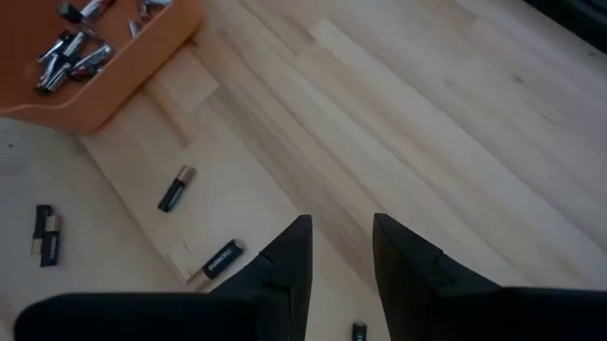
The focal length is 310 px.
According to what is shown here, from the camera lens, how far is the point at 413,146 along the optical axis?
0.839ft

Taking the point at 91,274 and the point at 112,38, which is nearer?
the point at 91,274

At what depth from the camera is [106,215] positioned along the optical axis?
273 millimetres

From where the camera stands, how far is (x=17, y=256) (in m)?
0.273

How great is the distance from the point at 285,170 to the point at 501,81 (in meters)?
0.198

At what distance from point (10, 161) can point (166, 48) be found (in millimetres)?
189

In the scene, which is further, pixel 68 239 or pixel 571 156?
pixel 68 239

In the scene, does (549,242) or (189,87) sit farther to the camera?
(189,87)

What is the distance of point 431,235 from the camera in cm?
23.7

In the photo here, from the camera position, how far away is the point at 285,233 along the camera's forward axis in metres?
0.088

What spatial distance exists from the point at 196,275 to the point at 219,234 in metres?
0.036

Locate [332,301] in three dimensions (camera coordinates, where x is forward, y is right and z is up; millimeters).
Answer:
(234, 20, -98)

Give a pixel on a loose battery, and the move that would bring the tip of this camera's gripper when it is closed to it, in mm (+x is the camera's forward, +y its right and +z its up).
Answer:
(220, 259), offset (130, -77, -48)

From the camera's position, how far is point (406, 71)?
0.272 m

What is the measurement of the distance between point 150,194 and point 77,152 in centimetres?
9.1

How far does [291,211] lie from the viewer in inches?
10.01

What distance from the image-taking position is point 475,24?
27.5cm

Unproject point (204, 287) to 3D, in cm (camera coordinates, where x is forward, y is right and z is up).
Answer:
(24.7, -8.1, -9.2)
